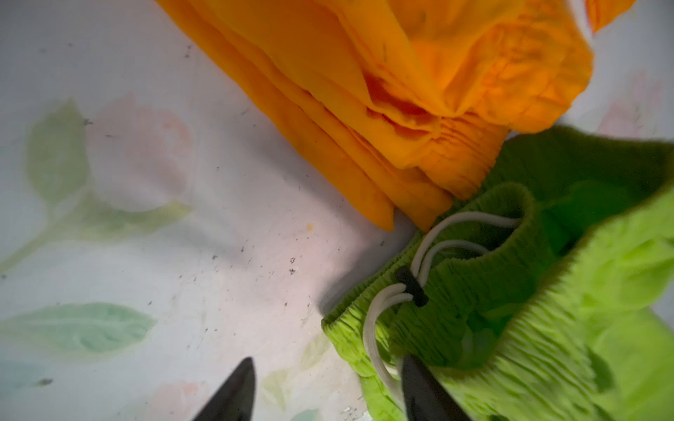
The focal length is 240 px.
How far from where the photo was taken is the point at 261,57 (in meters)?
0.106

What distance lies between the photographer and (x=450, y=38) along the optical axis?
0.340ft

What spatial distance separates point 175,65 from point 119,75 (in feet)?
0.067

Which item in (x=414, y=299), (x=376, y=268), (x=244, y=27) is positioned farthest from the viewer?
(x=376, y=268)

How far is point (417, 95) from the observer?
105 millimetres

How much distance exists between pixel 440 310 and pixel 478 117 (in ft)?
0.315

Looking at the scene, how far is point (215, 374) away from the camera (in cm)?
13.4

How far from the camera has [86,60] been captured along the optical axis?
8.8cm

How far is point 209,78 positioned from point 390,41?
7.7 centimetres

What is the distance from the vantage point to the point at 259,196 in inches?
4.77

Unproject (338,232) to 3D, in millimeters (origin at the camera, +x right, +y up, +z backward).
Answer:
(6, -4, -142)

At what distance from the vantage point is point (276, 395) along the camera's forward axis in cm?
15.2

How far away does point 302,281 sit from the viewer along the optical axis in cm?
14.0

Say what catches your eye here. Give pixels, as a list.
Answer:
- cord (372, 328)

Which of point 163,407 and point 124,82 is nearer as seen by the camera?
point 124,82

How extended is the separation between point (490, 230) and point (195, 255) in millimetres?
159

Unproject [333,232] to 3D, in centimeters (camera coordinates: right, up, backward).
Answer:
(0.2, -0.3, -14.1)

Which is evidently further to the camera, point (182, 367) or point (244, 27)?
point (182, 367)
